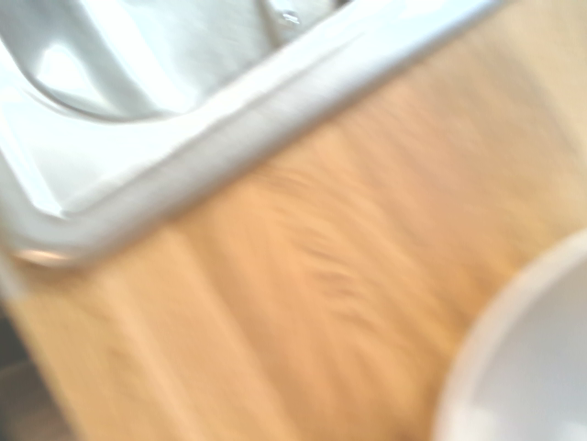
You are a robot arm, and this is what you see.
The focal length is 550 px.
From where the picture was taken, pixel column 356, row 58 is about twenty-eight centimetres away.
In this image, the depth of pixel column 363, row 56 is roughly twenty-eight centimetres.
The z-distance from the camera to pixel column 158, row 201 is twenty-eight centimetres.
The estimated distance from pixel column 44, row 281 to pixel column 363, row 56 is twenty centimetres.
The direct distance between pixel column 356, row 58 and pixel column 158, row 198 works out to twelve centimetres.
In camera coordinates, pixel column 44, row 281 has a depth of twenty-nine centimetres.
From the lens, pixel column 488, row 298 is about twenty-nine centimetres away.
